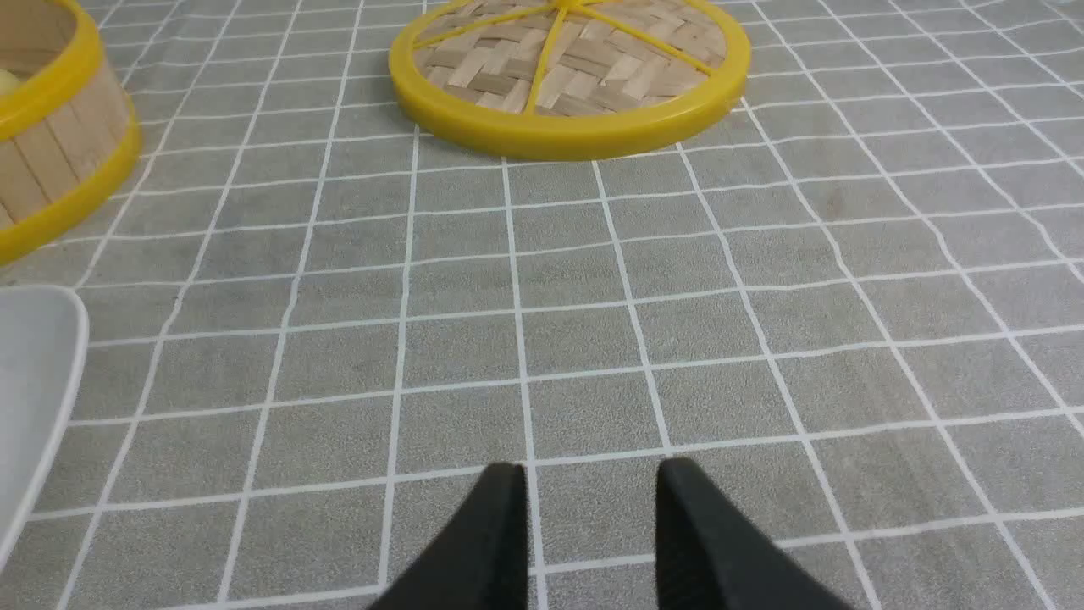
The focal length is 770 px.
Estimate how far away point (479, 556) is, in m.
0.086
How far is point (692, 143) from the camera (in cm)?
43.1
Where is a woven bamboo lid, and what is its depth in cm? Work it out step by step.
Position in the image: (619, 66)
Edges: (393, 79), (744, 79)
Span in pixels = 744 - 393 = 351 px
Actual span ≈ 20.8 cm
Depth = focal length × actual span / span in pixels = 770 × 20.8 / 351 = 45.6 cm
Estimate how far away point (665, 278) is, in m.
0.343
